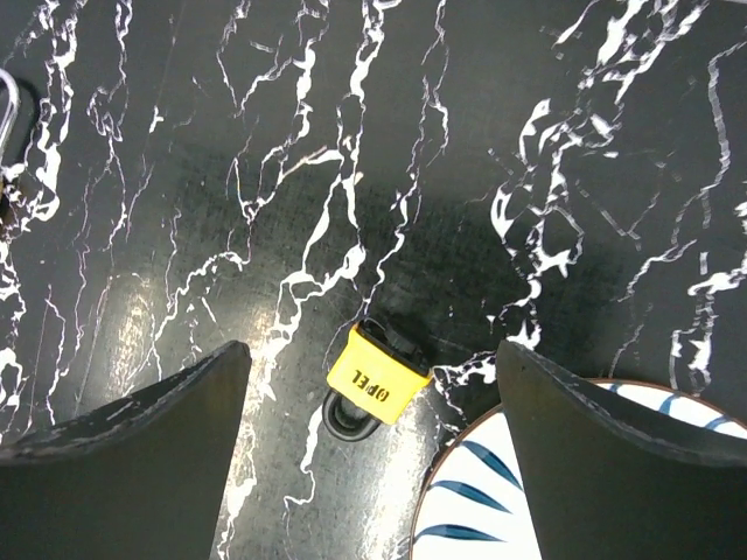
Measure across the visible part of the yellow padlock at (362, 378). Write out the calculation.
Actual size: about 4.3 cm
Edge pixels: (339, 358), (400, 412)
Apparent size = sqrt((400 - 339)^2 + (412 - 358)^2) = 81 px
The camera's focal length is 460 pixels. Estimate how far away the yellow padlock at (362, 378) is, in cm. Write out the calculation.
Depth = focal length * actual size / apparent size = 460 * 4.3 / 81 = 24.4 cm
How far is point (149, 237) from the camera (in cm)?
29.4
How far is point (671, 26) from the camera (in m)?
0.24
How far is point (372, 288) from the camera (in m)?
0.27
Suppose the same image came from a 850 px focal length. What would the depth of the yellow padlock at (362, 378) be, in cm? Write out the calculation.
Depth = focal length * actual size / apparent size = 850 * 4.3 / 81 = 45.1 cm
